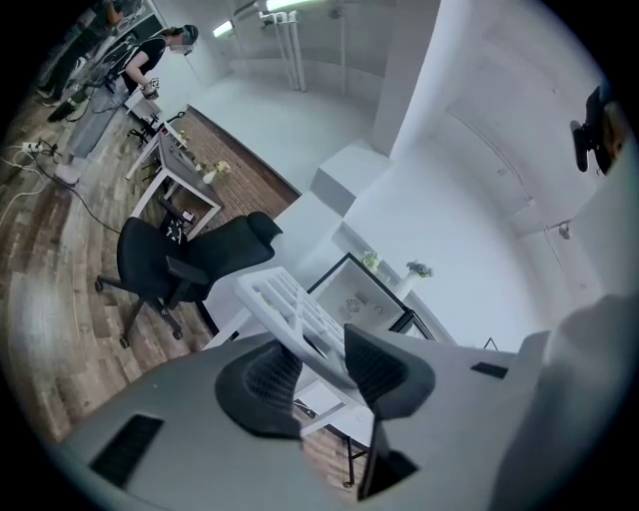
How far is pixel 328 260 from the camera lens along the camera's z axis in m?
1.22

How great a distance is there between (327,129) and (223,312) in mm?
2099

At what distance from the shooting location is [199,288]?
27.56 inches

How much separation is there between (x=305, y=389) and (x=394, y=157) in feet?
6.69

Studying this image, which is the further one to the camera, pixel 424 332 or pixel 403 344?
pixel 424 332

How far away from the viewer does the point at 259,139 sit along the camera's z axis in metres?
1.46

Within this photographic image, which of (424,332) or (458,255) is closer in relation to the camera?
(424,332)

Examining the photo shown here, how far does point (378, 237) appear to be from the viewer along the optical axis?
3.594 feet

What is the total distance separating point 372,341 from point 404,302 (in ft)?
3.99

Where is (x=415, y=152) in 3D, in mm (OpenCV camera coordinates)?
(1000, -1048, 1229)

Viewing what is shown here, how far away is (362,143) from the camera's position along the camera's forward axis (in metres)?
1.08

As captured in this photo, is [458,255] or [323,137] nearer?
[458,255]

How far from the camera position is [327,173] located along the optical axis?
3.382ft

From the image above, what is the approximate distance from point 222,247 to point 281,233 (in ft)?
1.36

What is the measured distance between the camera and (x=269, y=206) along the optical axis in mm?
1403

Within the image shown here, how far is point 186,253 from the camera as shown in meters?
0.84

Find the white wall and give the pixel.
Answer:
[480,180]

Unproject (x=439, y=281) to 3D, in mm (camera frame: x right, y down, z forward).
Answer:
(966, 231, 1009)
